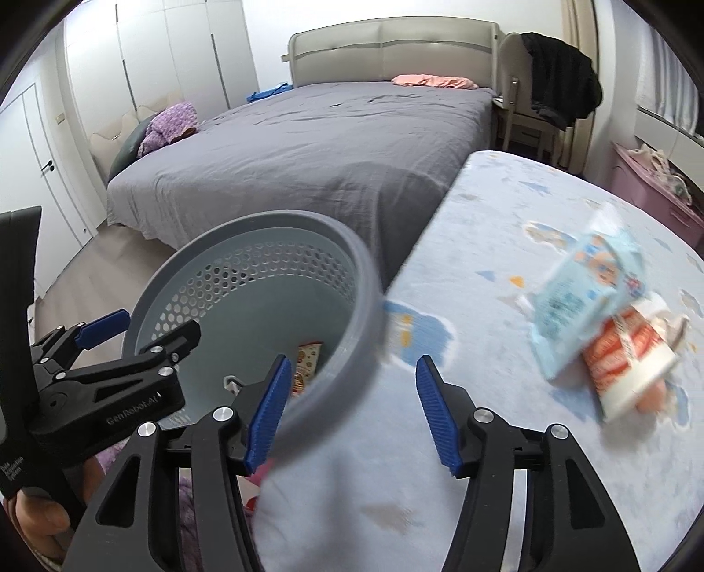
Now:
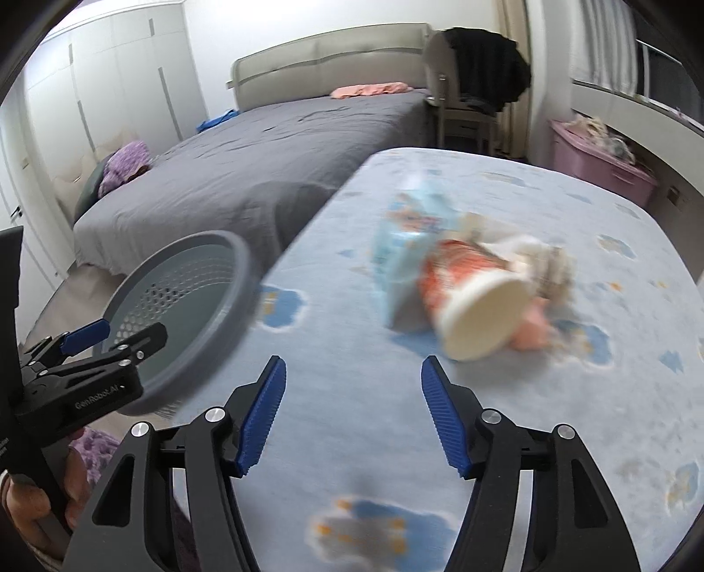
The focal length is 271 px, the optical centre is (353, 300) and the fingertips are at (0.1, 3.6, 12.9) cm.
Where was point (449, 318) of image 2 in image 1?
[632, 391]
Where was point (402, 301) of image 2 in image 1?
[573, 356]
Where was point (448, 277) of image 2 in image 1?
[630, 344]
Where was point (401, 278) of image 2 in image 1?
[583, 334]
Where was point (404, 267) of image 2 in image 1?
[590, 323]
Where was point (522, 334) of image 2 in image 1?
[648, 397]
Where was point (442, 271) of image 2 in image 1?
[626, 336]
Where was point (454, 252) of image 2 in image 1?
[631, 315]
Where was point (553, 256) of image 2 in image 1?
[683, 327]
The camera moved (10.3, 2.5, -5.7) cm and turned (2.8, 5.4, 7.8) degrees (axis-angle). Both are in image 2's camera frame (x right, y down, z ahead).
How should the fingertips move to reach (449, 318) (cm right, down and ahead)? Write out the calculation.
Same point in image 1: (632, 391)
Lens distortion: too large to triangulate
Estimated depth ≈ 15.6 cm
Right of the camera ≈ 5.8 cm
Down from the camera ≈ 1.1 cm
Offset = (right, down, depth) − fingertips = (5.8, 1.1, 15.6) − (0.1, 3.6, 12.9) = (5.7, -2.5, 2.7) cm
Between the fingers? no
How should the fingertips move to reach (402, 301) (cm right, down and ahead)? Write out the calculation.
Same point in image 1: (573, 356)
Lens distortion: too large to triangulate
Estimated depth ≈ 20.8 cm
Right of the camera = (x − centre x) × depth / focal length = (402 − 353) × 20.8 / 271 = 3.8 cm
Down from the camera = (y − centre y) × depth / focal length = (301 − 300) × 20.8 / 271 = 0.1 cm
Offset = (right, down, depth) − fingertips = (3.8, 0.1, 20.8) − (0.1, 3.6, 12.9) = (3.7, -3.5, 7.9) cm
Between the fingers? no
